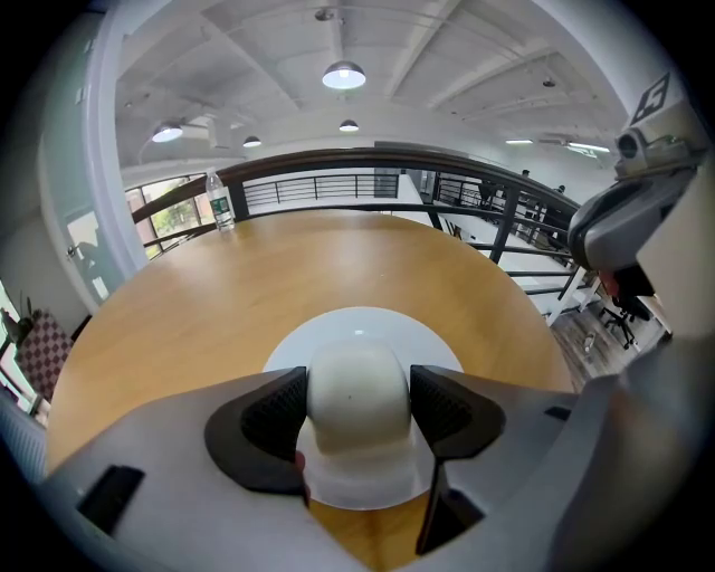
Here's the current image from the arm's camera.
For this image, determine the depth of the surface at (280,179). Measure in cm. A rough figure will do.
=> 512 centimetres
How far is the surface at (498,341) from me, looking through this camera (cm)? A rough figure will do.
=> 13 centimetres
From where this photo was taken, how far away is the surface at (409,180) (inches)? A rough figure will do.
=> 194 inches
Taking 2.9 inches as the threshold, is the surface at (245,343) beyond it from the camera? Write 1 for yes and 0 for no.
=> 1
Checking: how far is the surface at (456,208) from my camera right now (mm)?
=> 664 millimetres
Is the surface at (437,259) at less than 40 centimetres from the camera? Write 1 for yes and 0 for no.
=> 1
